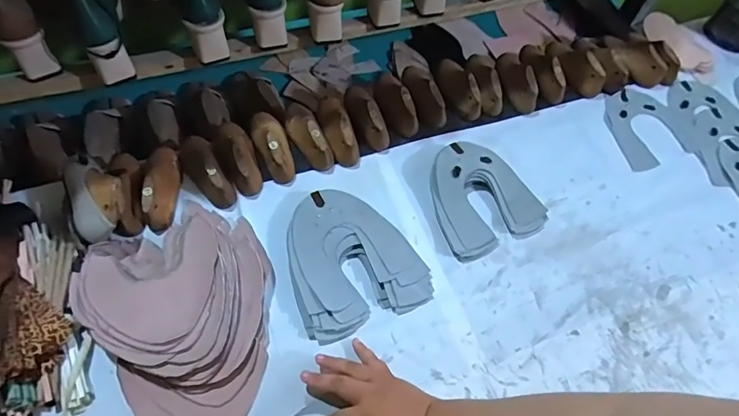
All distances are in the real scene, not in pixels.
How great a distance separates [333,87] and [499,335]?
0.62m

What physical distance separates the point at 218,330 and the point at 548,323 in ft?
1.42

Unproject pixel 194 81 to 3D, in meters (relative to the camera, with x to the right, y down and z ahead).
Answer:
(-0.370, -0.268, 1.010)

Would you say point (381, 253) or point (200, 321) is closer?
point (200, 321)

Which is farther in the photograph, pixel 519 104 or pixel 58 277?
pixel 519 104

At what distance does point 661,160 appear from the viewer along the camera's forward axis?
80.6 cm

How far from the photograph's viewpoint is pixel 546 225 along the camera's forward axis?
72.2 centimetres

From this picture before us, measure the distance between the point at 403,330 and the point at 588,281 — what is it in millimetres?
283

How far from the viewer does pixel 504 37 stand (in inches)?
44.79

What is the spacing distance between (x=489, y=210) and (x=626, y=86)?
397 millimetres

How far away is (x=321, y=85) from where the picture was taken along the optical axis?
3.344 ft

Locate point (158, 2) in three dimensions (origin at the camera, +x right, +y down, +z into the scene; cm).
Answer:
(-41.0, -39.8, 92.4)

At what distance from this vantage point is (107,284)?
0.60 metres

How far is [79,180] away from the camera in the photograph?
0.63 meters

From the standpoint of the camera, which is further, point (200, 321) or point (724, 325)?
point (724, 325)

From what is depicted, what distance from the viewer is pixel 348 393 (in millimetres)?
543

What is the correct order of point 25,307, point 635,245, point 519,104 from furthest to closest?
point 519,104
point 635,245
point 25,307

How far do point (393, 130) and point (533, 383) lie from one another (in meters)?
0.43

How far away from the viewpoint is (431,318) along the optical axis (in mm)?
641

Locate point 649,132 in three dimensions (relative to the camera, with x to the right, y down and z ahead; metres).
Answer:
(0.487, -0.131, 0.832)

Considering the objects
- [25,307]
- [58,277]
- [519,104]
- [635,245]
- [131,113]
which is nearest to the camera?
[25,307]

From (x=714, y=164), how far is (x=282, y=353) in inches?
30.08

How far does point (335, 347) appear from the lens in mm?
613
